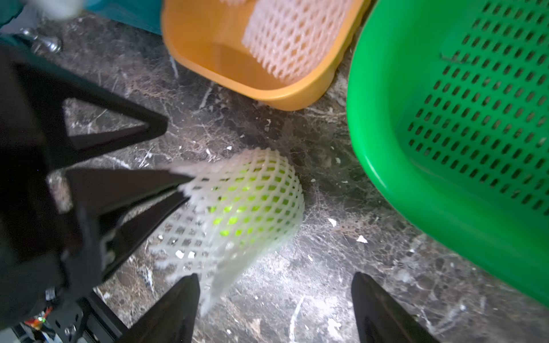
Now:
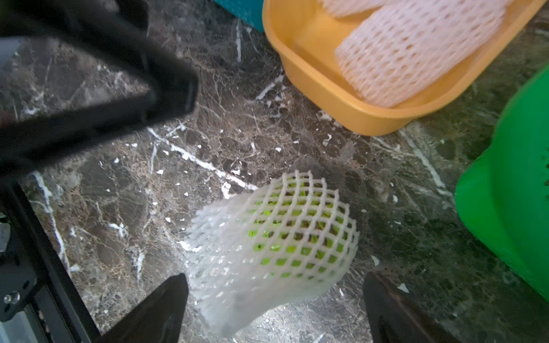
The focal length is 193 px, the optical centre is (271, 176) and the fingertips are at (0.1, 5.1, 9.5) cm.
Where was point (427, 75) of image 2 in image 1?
[324, 37]
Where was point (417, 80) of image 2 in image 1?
[315, 46]
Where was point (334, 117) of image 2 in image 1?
[267, 103]
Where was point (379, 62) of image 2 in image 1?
[275, 41]
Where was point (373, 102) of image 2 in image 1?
[287, 79]
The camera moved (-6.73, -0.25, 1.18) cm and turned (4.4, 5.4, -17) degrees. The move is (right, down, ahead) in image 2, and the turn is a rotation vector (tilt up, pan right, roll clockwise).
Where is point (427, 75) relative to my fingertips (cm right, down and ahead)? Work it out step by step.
Same point in image 1: (324, 37)
Lens distortion: small
Without the rotation = (324, 37) rotated by (-4.4, -5.4, 17) degrees = (336, 79)
Shift in x = 336 - 427 = -91 px
Pixels from centre = 336 - 271 = 65 px
Depth = (focal length × move right - pixels from centre × move ahead) / shift = (193 × (-6.73) - 65 × 1.18) / (-91) = (-1298.89 - 76.7) / (-91) = -1375.59 / (-91) = 15.1 cm
Right of the camera ≈ 12.3 cm
Down from the camera ≈ -7.4 cm
From the fingertips = (right, down, depth) - fingertips = (12.3, -7.4, 15.1) - (0.1, 5.1, 9.5) = (12.2, -12.5, 5.6) cm
Between the fingers? no
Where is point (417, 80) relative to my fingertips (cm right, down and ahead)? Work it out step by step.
Same point in image 1: (315, 46)
Lens distortion: small
Without the rotation = (315, 46) rotated by (-4.4, -5.4, 17) degrees = (326, 84)
Shift in x = 326 - 417 = -91 px
Pixels from centre = 326 - 271 = 55 px
Depth = (focal length × move right - pixels from centre × move ahead) / shift = (193 × (-6.73) - 55 × 1.18) / (-91) = (-1298.89 - 64.9) / (-91) = -1363.79 / (-91) = 15.0 cm
Right of the camera ≈ 11.4 cm
Down from the camera ≈ -6.9 cm
From the fingertips = (right, down, depth) - fingertips = (11.4, -6.9, 15.0) - (0.1, 5.1, 9.5) = (11.3, -12.0, 5.5) cm
Between the fingers? no
